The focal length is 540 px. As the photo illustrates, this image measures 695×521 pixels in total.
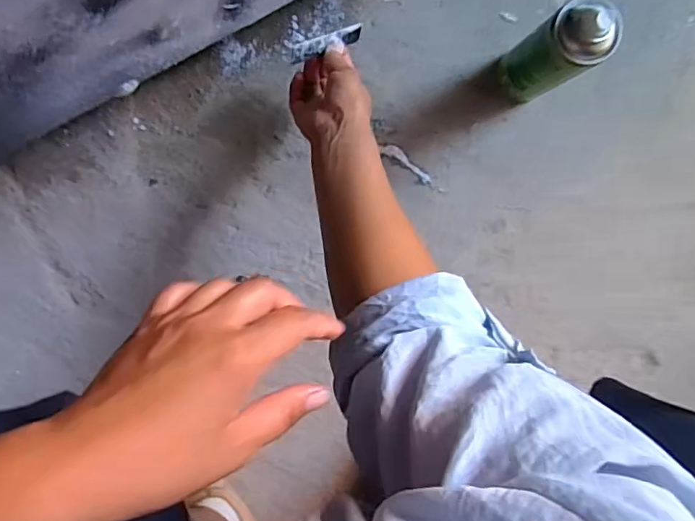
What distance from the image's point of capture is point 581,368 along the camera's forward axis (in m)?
0.679

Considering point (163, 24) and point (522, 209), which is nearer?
point (163, 24)

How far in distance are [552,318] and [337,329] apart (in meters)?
0.455

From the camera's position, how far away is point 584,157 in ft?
2.147

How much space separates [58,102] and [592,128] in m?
0.588

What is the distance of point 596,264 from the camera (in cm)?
68.5

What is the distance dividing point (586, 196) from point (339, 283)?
0.392m

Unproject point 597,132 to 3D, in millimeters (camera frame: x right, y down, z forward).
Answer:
(300, -155, 651)

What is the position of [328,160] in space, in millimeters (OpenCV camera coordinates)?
(-17, -90, 475)

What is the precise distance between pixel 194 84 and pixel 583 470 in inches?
21.76

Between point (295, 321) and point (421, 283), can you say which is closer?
point (295, 321)

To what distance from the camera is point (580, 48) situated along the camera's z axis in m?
0.500

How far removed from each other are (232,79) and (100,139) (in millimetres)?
165

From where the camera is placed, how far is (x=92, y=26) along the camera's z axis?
15.68 inches

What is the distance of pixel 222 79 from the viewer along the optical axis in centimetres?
61.2

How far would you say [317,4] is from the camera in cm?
61.9

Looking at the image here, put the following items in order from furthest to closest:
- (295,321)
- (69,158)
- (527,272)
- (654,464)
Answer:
(527,272) → (69,158) → (295,321) → (654,464)

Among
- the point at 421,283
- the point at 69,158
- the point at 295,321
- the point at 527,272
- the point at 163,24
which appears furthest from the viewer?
the point at 527,272

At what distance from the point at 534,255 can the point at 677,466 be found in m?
0.447

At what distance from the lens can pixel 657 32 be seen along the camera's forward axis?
65.5cm

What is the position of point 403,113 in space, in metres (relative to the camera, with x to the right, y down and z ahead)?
(0.066, -0.176, 0.633)

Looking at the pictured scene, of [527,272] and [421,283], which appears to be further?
[527,272]

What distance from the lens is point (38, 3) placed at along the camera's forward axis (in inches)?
13.27
